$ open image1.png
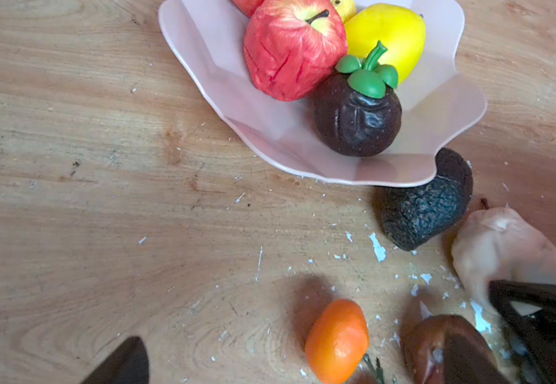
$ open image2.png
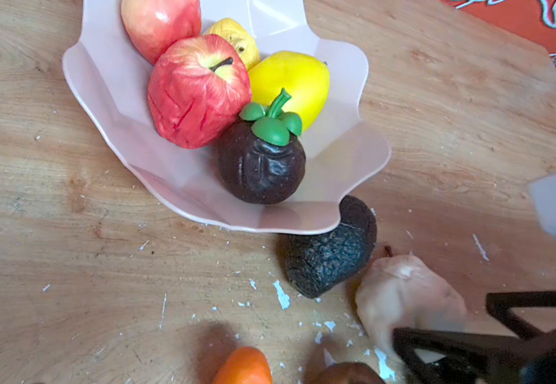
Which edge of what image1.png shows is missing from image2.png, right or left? left
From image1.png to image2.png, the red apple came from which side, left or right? right
